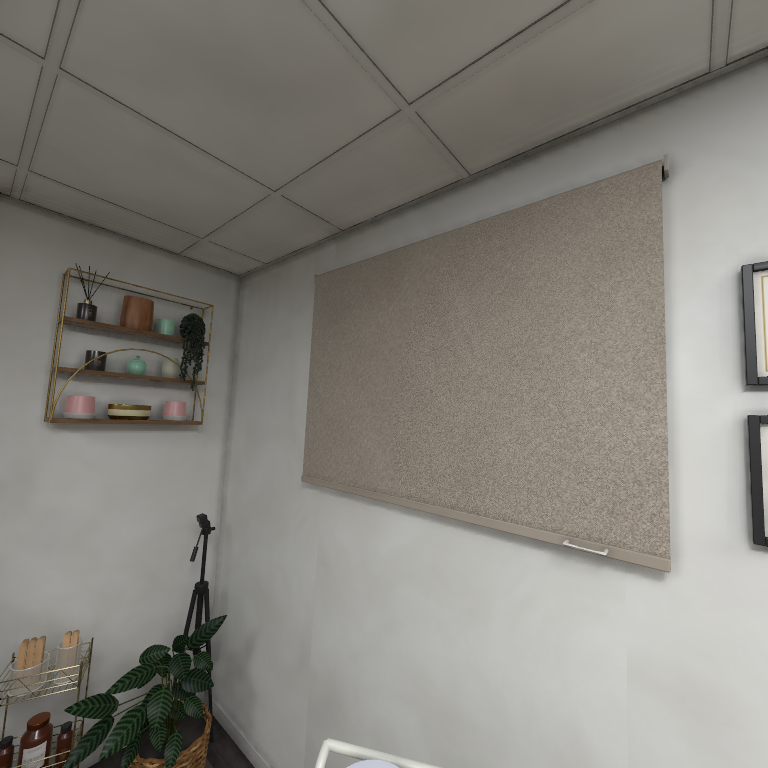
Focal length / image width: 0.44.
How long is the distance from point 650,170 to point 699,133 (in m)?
0.12

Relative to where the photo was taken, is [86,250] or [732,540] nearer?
[732,540]

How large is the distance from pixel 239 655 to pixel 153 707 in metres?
0.56

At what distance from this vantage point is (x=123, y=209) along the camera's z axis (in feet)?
4.78

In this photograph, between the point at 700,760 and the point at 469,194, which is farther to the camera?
the point at 469,194

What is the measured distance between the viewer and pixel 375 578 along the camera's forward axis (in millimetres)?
1269

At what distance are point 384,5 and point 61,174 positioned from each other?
1.26m

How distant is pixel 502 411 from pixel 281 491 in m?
1.14

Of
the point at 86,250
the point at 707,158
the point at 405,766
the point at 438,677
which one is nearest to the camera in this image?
the point at 405,766

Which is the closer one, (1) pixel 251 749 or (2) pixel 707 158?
(2) pixel 707 158

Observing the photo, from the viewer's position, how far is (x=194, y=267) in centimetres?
194.0

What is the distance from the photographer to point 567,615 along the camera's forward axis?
87.8 cm

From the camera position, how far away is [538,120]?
93.7 cm

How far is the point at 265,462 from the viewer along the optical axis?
70.17 inches

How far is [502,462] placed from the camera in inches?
38.61

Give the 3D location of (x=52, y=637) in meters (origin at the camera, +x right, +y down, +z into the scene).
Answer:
(-1.363, 1.042, 1.480)

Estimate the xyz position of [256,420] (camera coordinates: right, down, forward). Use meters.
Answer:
(-0.664, 0.190, 1.874)

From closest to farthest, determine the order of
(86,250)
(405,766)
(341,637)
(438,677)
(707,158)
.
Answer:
(405,766), (707,158), (438,677), (341,637), (86,250)

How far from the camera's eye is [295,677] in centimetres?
148.7

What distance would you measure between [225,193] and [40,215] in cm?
84.7

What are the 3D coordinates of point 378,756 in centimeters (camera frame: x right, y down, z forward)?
(-1.1, 73.9, 71.5)

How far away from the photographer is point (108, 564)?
64.05 inches

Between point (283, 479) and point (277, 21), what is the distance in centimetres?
153.0
